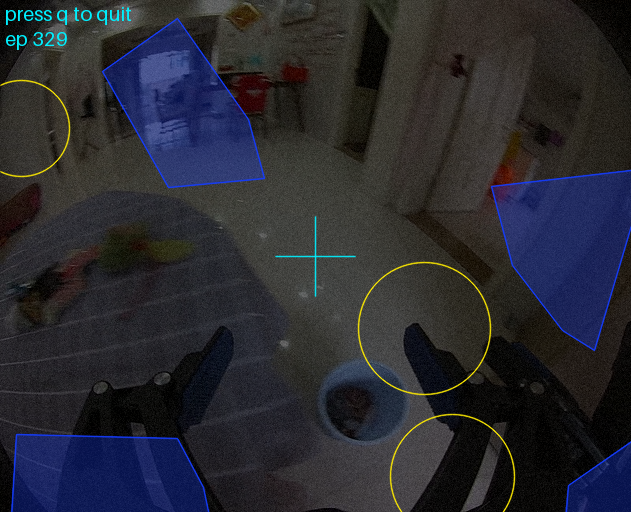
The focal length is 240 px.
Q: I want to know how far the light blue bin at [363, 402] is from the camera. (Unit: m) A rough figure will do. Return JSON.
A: {"answer_m": 0.7}
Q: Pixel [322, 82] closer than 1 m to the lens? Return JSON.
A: {"answer": false}
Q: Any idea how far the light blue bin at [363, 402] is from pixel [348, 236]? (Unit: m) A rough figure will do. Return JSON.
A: {"answer_m": 0.9}
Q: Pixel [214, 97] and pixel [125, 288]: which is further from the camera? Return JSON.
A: {"answer": "pixel [214, 97]"}
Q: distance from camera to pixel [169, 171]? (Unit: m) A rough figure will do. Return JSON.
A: {"answer_m": 1.8}
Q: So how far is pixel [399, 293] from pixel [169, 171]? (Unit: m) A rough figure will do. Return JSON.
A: {"answer_m": 2.1}
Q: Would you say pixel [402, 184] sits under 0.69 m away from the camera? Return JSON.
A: {"answer": false}
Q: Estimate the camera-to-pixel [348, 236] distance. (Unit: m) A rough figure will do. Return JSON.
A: {"answer_m": 1.4}
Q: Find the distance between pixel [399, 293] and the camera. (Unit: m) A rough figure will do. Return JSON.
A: {"answer_m": 1.1}
